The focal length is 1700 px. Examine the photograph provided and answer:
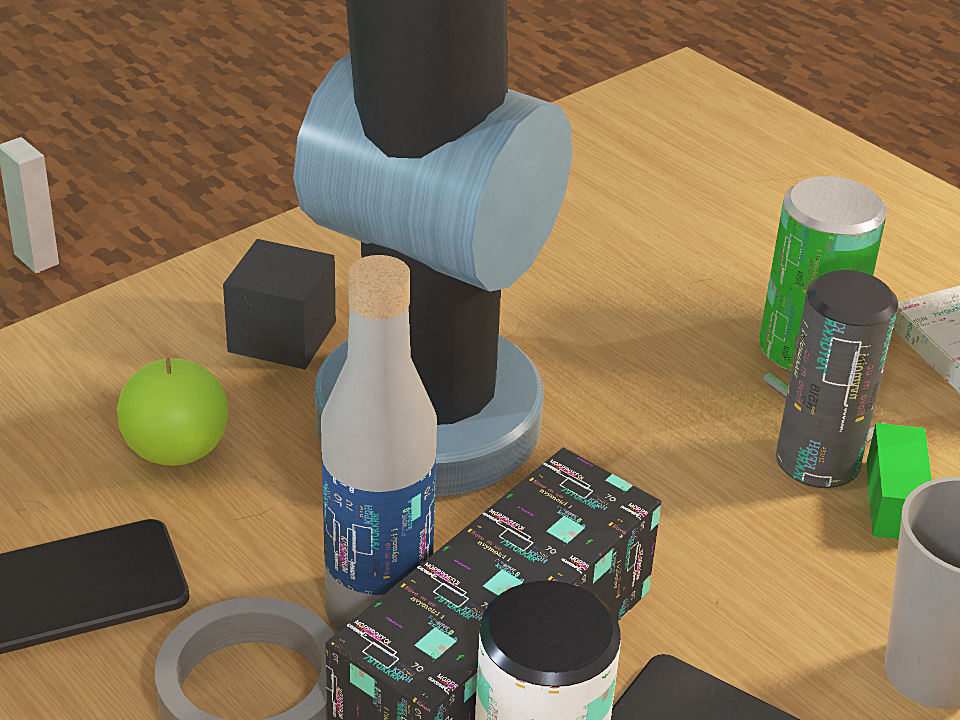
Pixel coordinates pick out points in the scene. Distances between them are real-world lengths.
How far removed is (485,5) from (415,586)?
300 mm

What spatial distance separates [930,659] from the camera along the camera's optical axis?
0.898 meters

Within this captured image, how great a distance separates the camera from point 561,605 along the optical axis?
80.4 centimetres

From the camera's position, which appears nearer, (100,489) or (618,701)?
(618,701)

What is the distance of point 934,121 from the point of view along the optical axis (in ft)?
10.665

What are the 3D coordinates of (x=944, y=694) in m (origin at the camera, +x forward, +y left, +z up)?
(0.913, -0.249, -0.179)

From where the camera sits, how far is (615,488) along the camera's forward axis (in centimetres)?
94.3

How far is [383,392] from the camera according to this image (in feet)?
2.779

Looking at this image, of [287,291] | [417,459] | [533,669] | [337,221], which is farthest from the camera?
[287,291]

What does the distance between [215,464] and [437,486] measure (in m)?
0.141

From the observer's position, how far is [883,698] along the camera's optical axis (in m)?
0.926

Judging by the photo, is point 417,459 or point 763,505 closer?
point 417,459

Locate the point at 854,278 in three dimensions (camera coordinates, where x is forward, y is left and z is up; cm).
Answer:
(100.5, -22.1, 4.8)

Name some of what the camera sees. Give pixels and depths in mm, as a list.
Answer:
- block (894,473): 1023 mm
- box (454,586): 879 mm

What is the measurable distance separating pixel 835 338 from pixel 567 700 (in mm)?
314

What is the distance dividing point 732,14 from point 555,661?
2969 millimetres

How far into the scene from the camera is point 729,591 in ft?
3.234

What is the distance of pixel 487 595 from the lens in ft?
2.872
